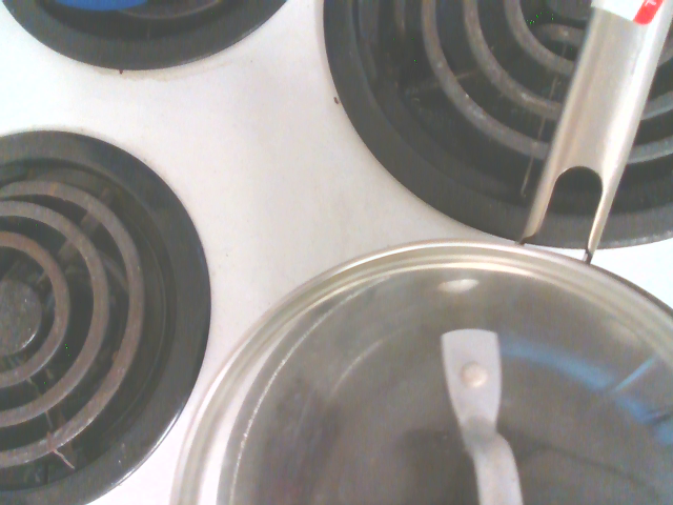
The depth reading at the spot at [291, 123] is 0.312 m.
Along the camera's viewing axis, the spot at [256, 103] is 0.316 m out.
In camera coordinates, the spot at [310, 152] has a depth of 0.308 m.
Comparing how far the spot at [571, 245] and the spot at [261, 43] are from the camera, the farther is the spot at [261, 43].
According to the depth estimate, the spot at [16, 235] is 0.302 m from the camera.
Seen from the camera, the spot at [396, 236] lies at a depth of 0.295 m.
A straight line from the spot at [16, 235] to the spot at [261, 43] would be 0.150 m long.
